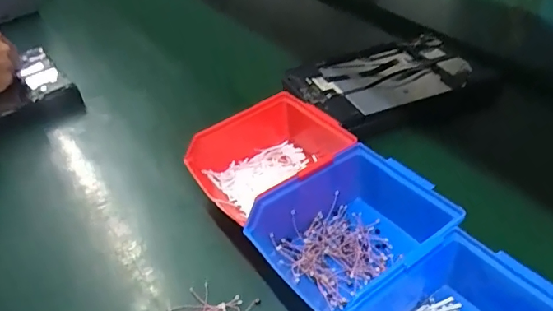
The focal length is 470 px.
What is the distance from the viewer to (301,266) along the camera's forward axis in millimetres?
403

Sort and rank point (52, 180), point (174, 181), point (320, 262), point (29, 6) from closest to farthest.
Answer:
1. point (320, 262)
2. point (174, 181)
3. point (52, 180)
4. point (29, 6)

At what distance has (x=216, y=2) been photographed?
1.204 m

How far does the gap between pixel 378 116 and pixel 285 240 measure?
21.5cm

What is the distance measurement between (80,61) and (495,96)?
82.4 centimetres

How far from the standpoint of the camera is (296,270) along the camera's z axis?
39.7cm

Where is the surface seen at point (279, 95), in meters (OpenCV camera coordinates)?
(0.003, -0.064, 0.509)

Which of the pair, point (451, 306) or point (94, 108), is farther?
point (94, 108)

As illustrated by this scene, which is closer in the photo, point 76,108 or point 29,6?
point 76,108

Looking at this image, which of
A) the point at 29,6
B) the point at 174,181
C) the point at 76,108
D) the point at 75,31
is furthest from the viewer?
the point at 75,31

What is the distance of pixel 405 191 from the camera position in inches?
18.62

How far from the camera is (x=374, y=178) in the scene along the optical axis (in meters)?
0.458

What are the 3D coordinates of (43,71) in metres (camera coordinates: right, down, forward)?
(-0.342, -0.124, 0.696)

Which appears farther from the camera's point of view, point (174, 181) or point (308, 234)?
point (174, 181)

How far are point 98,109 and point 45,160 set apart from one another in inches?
3.78

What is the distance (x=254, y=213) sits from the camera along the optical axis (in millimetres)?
401

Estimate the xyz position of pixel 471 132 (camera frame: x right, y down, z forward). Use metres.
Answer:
(0.249, -0.029, 0.604)

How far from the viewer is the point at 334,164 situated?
42.9 cm

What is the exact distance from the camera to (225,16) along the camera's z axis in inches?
42.98

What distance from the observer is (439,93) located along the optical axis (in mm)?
583

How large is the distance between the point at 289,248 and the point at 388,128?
0.230m

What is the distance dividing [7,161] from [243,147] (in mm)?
300

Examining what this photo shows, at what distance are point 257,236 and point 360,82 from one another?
0.298m
